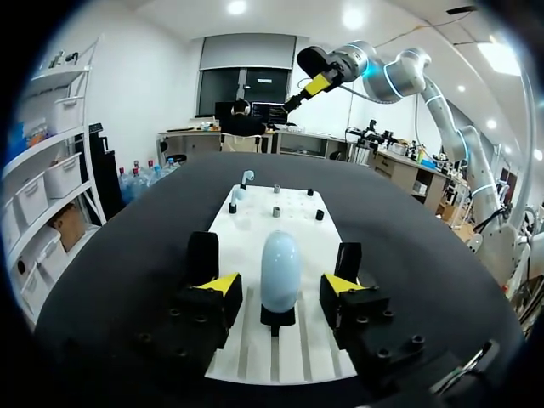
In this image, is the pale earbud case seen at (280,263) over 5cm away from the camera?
yes
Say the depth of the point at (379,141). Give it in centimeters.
172.9cm
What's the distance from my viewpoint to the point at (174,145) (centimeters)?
251.8cm
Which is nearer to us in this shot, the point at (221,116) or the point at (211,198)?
the point at (211,198)
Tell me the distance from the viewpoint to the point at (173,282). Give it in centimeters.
13.3cm
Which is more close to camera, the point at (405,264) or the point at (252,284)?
the point at (252,284)
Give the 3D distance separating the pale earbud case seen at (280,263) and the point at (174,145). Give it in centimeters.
319.7cm
